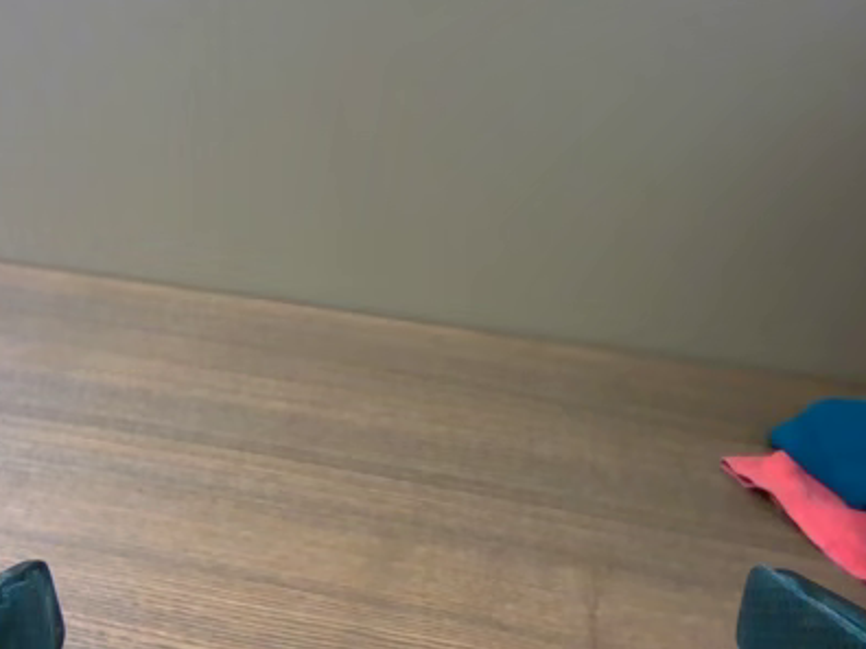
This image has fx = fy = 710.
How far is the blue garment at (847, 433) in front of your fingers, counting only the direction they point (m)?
0.312 meters.
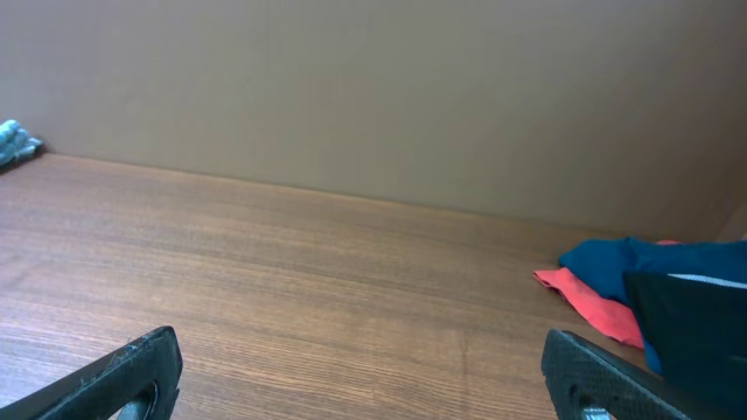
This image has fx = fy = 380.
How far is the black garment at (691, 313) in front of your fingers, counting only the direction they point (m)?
0.206 meters.
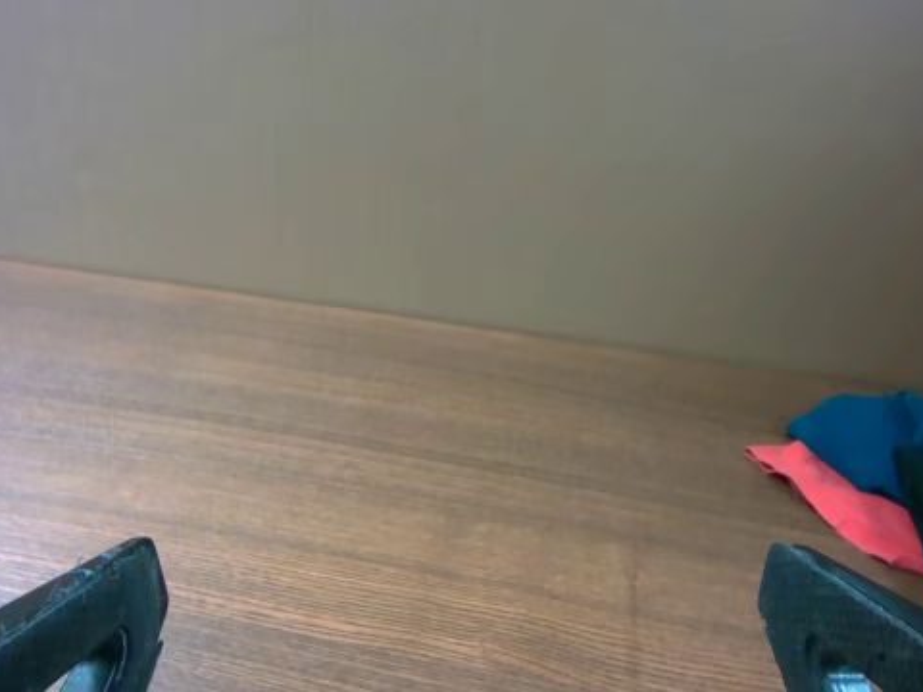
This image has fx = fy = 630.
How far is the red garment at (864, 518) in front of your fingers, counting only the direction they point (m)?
0.247 meters.
